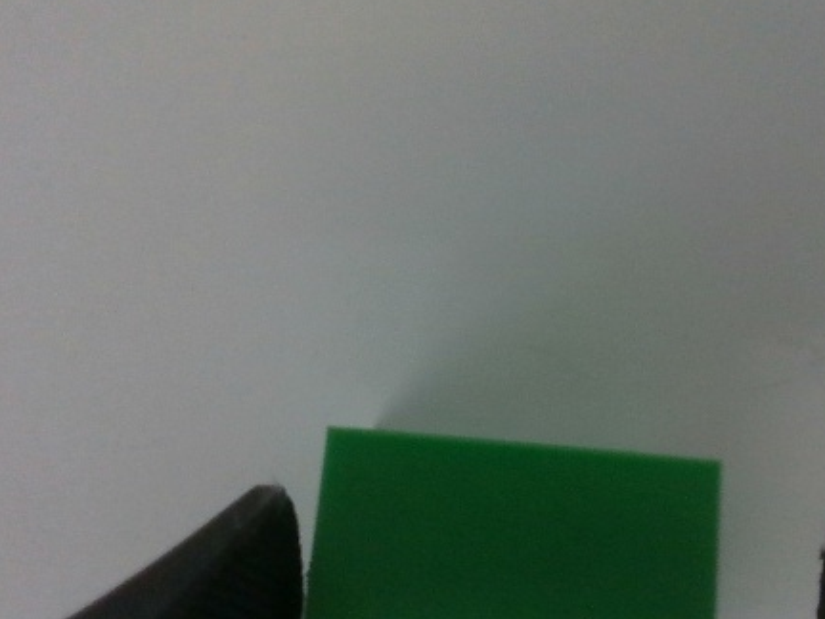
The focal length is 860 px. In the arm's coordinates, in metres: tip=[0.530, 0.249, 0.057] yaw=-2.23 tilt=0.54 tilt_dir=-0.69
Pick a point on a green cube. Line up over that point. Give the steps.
Green cube: pixel (517, 552)
Spot straight below the gripper: (565, 549)
Offset right in the picture ≈ -0.006 m
Offset up in the picture ≈ 0.000 m
Picture right, in the arm's axes = (cos(yaw), sin(yaw)) = (cos(-2.23), sin(-2.23)) = (-0.612, -0.790)
Picture up, in the arm's axes = (-sin(yaw), cos(yaw)) = (0.790, -0.612)
Move = offset right * picture right + offset up * picture up = -0.006 * (-0.612, -0.790) + 0.000 * (0.790, -0.612) = (0.004, 0.005) m
Goal = tip + move = (0.530, 0.249) + (0.004, 0.005) = (0.534, 0.254) m
Distance to move = sqrt(0.004^2 + 0.005^2) = 0.006 m
Lined up already (within 0.02 m)? 0.006 < 0.02, so yes
